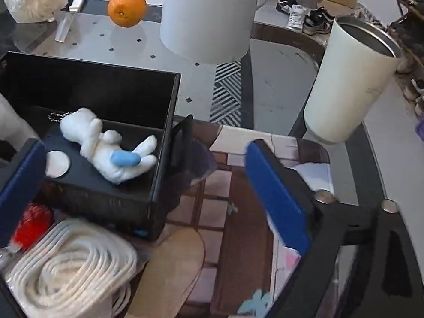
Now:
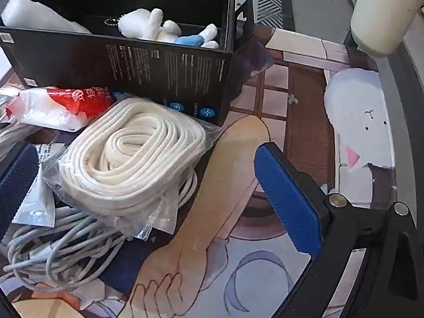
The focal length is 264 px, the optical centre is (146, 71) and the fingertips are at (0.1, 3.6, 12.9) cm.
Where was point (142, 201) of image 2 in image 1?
out of view
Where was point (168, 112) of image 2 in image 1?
[102, 235]
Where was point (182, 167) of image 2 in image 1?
[112, 292]
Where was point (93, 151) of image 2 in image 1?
[32, 276]
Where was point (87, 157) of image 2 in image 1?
[26, 282]
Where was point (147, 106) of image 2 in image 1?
[81, 229]
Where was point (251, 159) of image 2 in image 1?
[183, 273]
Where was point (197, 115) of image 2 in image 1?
[132, 234]
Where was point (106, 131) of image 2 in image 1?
[43, 258]
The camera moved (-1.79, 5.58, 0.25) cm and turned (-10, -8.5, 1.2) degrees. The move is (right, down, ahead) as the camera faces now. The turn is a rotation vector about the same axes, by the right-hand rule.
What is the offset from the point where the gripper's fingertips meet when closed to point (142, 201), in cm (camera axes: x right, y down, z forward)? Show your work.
Match in image 1: out of view, so can't triangulate
Depth ≈ 11.1 cm
Right of the camera ≈ -0.2 cm
Down from the camera ≈ 6.0 cm
From the fingertips = (right, down, depth) − fingertips = (-0.2, 6.0, 11.1) − (0.1, 3.6, 12.9) = (-0.3, 2.4, -1.8) cm
Between the fingers? maybe
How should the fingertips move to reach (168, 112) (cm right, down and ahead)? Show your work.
Match in image 1: (102, 235)
Lens distortion: too large to triangulate
Depth ≈ 16.5 cm
Right of the camera = (x − centre x) × depth / focal length = (168 − 146) × 16.5 / 264 = 1.4 cm
Down from the camera = (y − centre y) × depth / focal length = (112 − 71) × 16.5 / 264 = 2.6 cm
From the fingertips = (right, down, depth) − fingertips = (1.4, 2.6, 16.5) − (0.1, 3.6, 12.9) = (1.3, -1.0, 3.6) cm
Between the fingers? no
